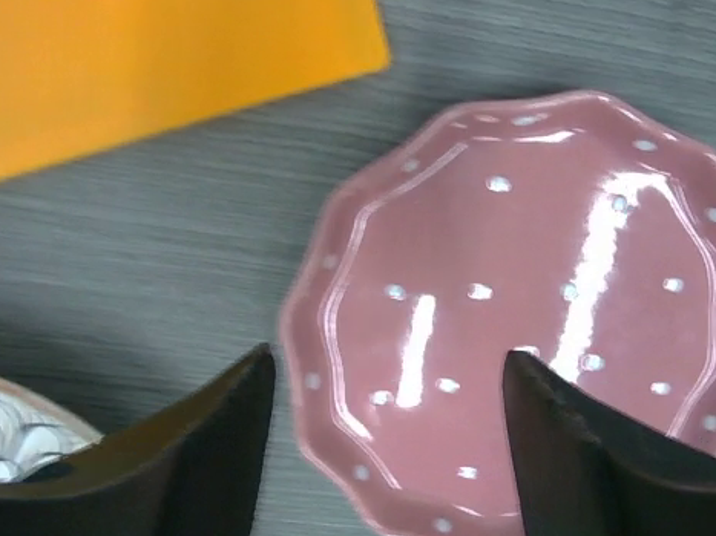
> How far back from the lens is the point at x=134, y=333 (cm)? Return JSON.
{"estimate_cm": 25.3}
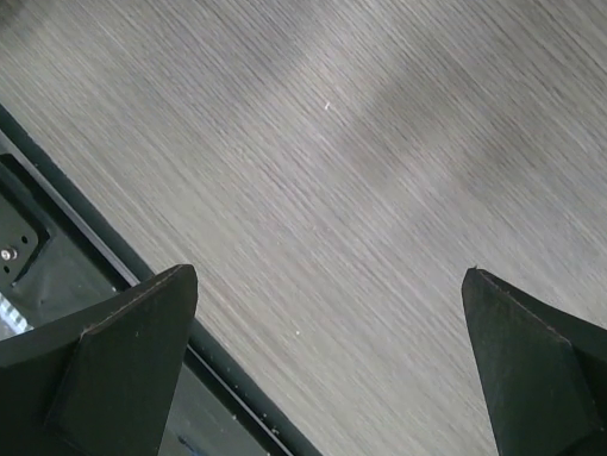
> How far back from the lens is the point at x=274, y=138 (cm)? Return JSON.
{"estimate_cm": 26.3}
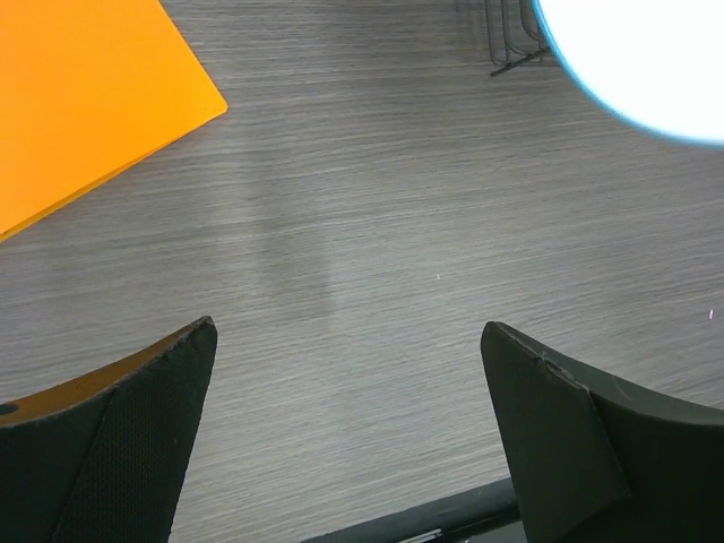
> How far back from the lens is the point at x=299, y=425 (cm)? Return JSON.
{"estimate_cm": 31.4}
